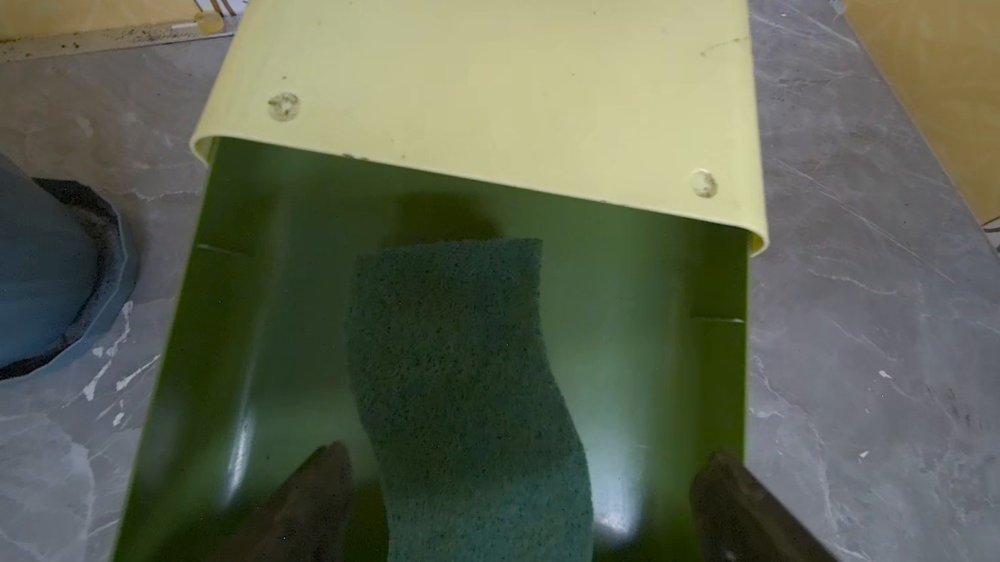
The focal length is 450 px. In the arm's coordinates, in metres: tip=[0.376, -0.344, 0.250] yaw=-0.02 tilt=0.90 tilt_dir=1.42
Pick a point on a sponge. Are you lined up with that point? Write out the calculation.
Sponge: at (464, 413)
Going straight down, the gripper lands at: (488, 460)
Error right in the image ~ -0.008 m
Error up in the image ~ 0.013 m
Image right, in the arm's axes = (cos(yaw), sin(yaw)) = (cos(-0.02), sin(-0.02)) = (1.000, -0.020)
Image up, in the arm's axes = (-sin(yaw), cos(yaw)) = (0.020, 1.000)
Move = error right * image right + error up * image up = -0.008 * (1.000, -0.020) + 0.013 * (0.020, 1.000) = (-0.008, 0.013) m
Target = tip + move = (0.376, -0.344) + (-0.008, 0.013) = (0.368, -0.331) m
Distance to move = sqrt((-0.008)**2 + 0.013**2) = 0.015 m
Lined up (within 0.02 m)? 0.015 < 0.02, so yes
